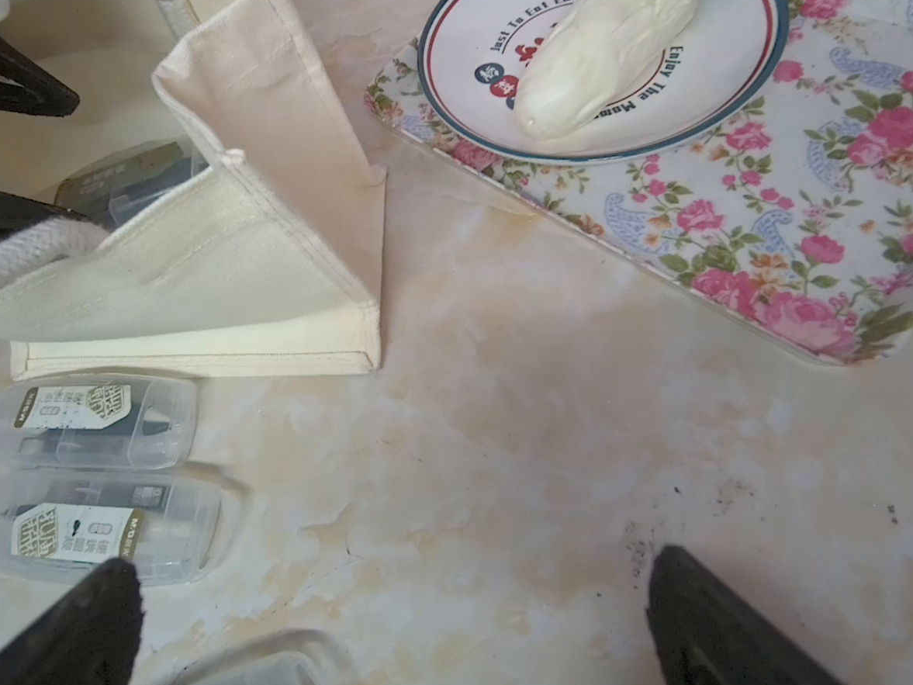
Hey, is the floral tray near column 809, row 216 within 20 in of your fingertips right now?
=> Yes
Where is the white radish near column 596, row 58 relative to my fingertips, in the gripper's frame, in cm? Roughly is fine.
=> Move the gripper 10 cm right, 7 cm up and 22 cm forward.
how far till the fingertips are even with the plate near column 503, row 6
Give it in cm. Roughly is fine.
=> 34 cm or so.
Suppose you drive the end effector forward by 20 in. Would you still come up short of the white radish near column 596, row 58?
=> No
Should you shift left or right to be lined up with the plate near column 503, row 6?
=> Going by the photo, right.
